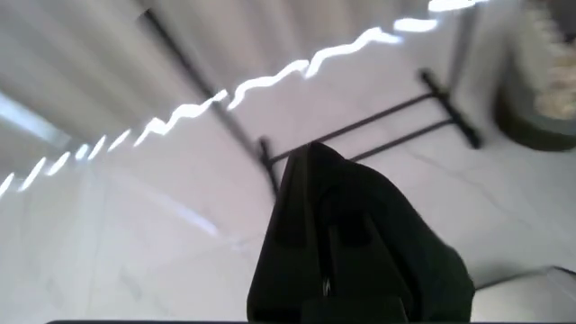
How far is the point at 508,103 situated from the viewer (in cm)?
87.6

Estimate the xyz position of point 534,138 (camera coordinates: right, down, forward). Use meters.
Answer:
(0.759, -0.082, 0.883)

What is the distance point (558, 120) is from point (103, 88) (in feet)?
5.328

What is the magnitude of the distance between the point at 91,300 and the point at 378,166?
4.093ft

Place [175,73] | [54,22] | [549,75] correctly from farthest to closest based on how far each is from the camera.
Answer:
[175,73] → [54,22] → [549,75]

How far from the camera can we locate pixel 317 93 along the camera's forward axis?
1.337m

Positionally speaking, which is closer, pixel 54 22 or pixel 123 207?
pixel 54 22

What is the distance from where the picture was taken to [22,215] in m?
1.498

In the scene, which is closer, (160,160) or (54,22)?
(54,22)

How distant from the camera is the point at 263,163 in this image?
46.33 inches

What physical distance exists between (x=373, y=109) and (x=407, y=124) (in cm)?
15.2

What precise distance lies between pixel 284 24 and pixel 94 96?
2.958ft

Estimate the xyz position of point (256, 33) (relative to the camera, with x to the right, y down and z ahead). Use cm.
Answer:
(-12.4, -56.8, 126.2)

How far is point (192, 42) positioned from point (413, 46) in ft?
3.171

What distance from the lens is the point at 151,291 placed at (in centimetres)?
110.9

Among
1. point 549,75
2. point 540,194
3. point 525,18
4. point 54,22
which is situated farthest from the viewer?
point 54,22

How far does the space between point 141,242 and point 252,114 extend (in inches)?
29.01

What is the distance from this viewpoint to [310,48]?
1.370 m

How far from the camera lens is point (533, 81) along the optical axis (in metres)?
0.687

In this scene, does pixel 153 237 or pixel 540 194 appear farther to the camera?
pixel 153 237

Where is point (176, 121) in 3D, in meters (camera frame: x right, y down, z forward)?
(-0.556, -0.219, 1.494)

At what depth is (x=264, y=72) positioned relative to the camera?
1.431m

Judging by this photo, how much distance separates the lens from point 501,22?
1.235 metres
